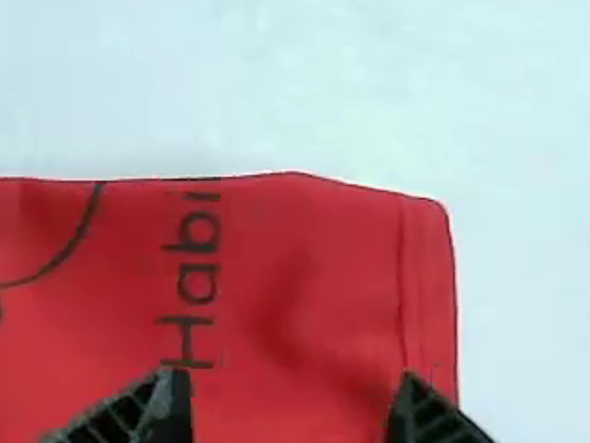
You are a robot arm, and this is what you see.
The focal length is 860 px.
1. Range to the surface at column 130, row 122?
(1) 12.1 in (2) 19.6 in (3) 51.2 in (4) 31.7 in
(1)
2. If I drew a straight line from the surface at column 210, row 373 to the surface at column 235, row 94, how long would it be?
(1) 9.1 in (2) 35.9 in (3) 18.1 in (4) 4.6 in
(4)
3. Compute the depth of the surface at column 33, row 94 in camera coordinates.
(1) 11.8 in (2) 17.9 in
(1)
